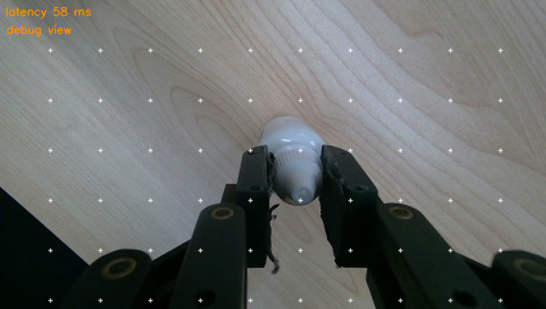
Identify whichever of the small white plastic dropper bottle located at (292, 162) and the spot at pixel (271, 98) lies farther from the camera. The spot at pixel (271, 98), it's more distant.
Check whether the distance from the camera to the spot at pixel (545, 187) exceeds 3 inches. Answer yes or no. Yes.
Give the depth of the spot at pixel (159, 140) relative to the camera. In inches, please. The camera is 7 inches from the spot at pixel (159, 140).
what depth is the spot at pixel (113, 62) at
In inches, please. About 6 inches.
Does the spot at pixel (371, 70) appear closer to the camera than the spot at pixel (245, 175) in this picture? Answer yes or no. No.
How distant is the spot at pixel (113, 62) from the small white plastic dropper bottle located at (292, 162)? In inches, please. I get 5 inches.
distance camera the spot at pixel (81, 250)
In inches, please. The depth is 7 inches.
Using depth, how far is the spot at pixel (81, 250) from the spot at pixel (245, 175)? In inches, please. 7 inches or so.
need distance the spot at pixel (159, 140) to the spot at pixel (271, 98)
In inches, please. Approximately 3 inches.
